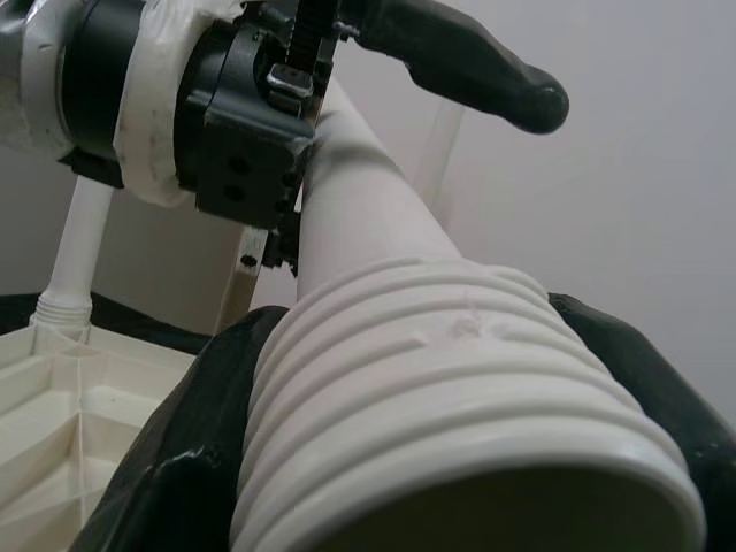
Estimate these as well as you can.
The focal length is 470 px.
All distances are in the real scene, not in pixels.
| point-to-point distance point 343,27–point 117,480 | 11.0 cm |
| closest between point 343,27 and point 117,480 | point 117,480 |
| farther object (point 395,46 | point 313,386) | point 395,46 |
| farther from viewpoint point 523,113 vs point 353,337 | point 523,113 |
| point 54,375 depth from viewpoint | 41.6 cm |
